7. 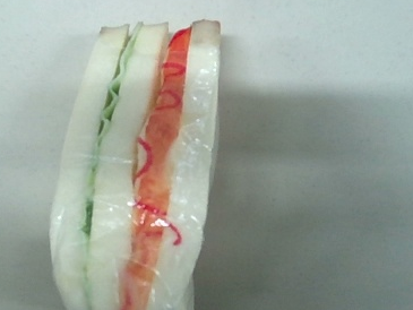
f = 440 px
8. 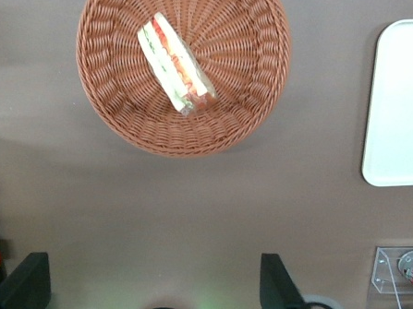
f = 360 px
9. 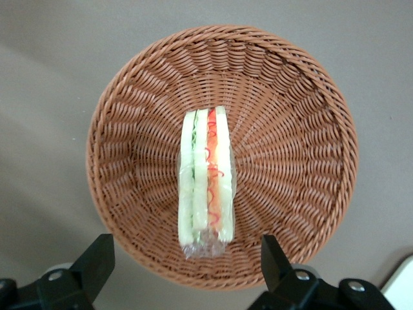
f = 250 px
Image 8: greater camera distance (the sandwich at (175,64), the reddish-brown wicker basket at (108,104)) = the reddish-brown wicker basket
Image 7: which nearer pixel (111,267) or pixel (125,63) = pixel (111,267)
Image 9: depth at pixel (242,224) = 32.6 centimetres
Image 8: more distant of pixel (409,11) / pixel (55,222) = pixel (55,222)
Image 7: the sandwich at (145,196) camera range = 12.4 centimetres
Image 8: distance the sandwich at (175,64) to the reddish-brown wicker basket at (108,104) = 13.4 centimetres
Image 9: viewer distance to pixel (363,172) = 32.2 centimetres
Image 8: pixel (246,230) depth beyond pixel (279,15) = 17.9 centimetres
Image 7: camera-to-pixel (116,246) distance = 11.7 centimetres
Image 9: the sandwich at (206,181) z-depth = 22.6 centimetres
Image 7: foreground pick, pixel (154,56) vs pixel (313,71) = pixel (154,56)
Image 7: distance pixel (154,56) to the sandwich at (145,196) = 5.4 centimetres
